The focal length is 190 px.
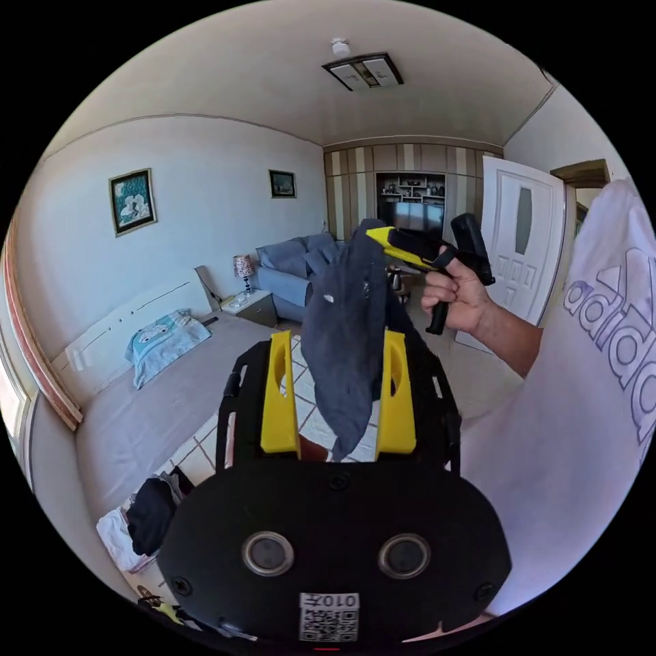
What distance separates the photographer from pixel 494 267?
4.199 feet

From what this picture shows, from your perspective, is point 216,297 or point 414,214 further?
point 414,214

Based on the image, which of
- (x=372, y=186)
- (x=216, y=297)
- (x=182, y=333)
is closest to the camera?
(x=182, y=333)

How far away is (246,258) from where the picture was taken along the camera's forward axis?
1.843 meters

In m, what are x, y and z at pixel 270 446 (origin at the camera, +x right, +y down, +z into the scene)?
(-0.022, 0.040, 0.061)

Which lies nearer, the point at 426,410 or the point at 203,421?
the point at 426,410

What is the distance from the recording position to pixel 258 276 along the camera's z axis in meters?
2.039

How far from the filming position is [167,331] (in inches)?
46.38

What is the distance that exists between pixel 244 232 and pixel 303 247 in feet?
2.868

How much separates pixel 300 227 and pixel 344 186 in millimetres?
1274

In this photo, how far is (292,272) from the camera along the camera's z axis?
2236 millimetres

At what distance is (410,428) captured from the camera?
0.066m

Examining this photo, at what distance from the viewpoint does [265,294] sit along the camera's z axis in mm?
2032

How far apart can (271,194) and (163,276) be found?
1.727 m

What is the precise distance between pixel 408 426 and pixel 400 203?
373.7cm

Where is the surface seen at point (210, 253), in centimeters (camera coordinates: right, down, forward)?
(-125.0, -83.8, 164.4)

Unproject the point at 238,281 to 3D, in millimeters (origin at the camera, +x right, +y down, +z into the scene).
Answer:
(-1085, -620, 2033)

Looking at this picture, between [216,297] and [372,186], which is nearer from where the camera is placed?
[216,297]

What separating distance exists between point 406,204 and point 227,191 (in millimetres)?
2769

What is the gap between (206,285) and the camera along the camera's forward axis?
1.701 m

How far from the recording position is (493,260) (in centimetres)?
126.0

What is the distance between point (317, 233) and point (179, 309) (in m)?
2.595

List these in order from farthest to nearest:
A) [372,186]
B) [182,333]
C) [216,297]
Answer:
[372,186]
[216,297]
[182,333]
